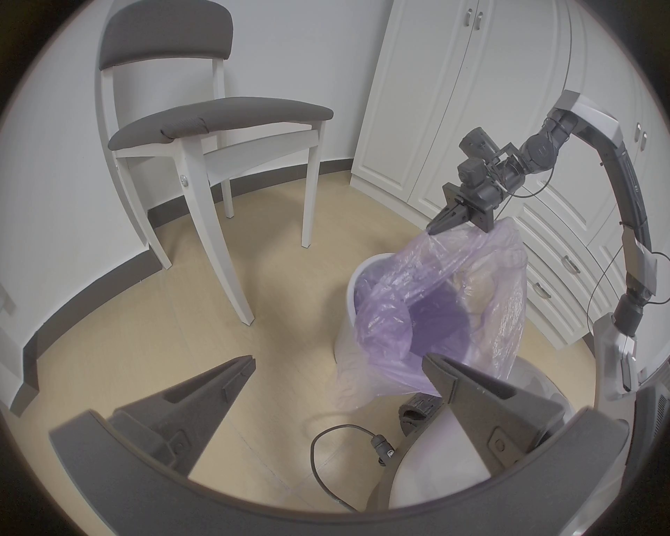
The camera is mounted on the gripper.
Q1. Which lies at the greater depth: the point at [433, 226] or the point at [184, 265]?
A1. The point at [184, 265], it's more distant.

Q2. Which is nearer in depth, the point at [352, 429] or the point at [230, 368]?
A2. The point at [230, 368] is nearer.

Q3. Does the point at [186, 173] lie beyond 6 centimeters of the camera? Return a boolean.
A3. true

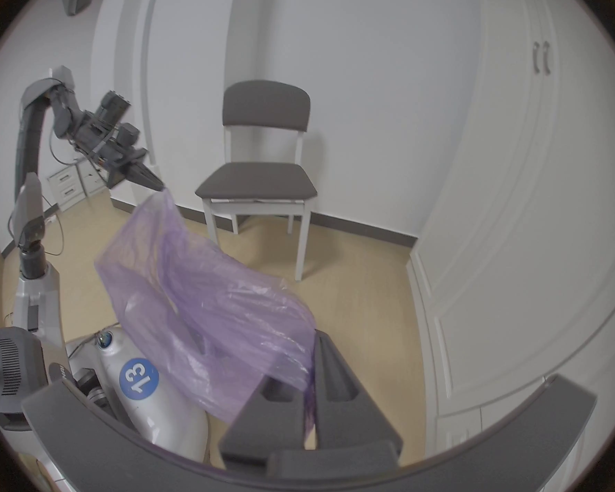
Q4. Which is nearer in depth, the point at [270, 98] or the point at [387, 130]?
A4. The point at [270, 98] is nearer.

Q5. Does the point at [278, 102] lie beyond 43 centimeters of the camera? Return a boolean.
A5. true

